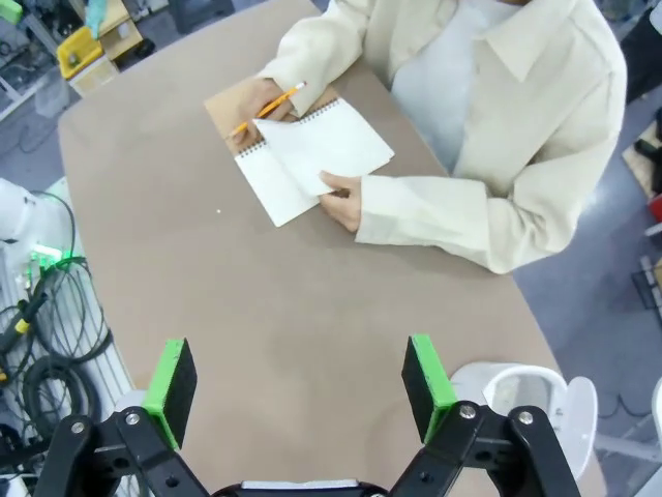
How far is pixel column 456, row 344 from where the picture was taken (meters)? about 0.52 m
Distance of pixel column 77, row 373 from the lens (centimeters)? about 63 cm
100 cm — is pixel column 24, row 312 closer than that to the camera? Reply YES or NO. YES
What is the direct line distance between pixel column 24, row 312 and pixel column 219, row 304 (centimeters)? about 48 cm
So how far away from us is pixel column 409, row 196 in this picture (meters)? about 0.49 m
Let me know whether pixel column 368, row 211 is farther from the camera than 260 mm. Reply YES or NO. YES
